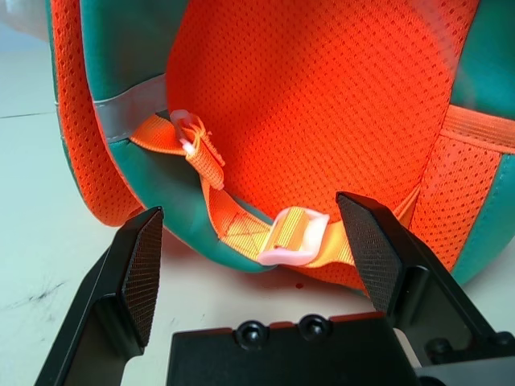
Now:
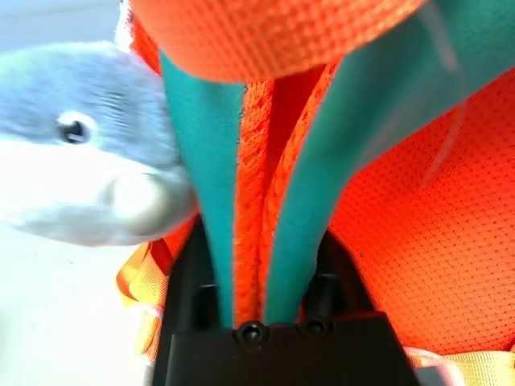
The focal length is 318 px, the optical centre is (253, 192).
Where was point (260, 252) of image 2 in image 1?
out of view
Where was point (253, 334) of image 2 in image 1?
on the gripper
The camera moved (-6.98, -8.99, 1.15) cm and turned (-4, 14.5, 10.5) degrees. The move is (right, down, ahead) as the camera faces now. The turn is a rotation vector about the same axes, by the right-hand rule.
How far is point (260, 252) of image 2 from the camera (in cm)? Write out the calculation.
In image 1: out of view, so can't triangulate
Depth ~ 8.2 cm
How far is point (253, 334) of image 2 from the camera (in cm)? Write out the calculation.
In image 1: it moves with the camera, so can't triangulate
Depth ~ 6.9 cm
